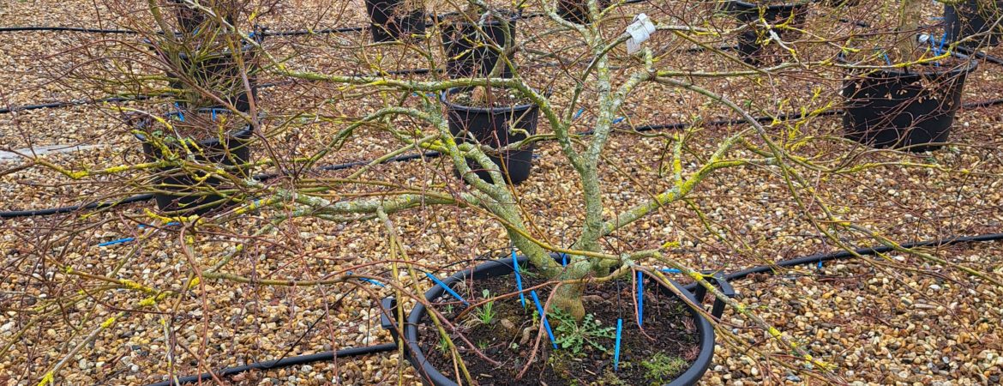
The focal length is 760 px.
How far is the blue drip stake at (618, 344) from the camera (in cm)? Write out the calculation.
Edges: (620, 318), (615, 370)
True size ≈ 16.0 cm
Size in the image = √((620 − 615)² + (370 − 318)²) = 52 px
Distance from the camera = focal length × true size / size in the image = 760 × 16.0 / 52 = 233.8 cm
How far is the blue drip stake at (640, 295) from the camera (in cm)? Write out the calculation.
Edges: (640, 271), (640, 325)
True size ≈ 16.6 cm
Size in the image = 325 − 271 = 54 px
Distance from the camera = focal length × true size / size in the image = 760 × 16.6 / 54 = 233.6 cm
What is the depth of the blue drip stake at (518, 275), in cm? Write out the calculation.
Edges: (513, 250), (523, 306)
True size ≈ 19.5 cm
Size in the image = √((523 − 513)² + (306 − 250)²) = 57 px
Distance from the camera = focal length × true size / size in the image = 760 × 19.5 / 57 = 260.0 cm
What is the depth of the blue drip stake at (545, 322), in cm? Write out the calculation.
Edges: (531, 290), (557, 348)
True size ≈ 20.1 cm
Size in the image = √((557 − 531)² + (348 − 290)²) = 64 px
Distance from the camera = focal length × true size / size in the image = 760 × 20.1 / 64 = 238.7 cm
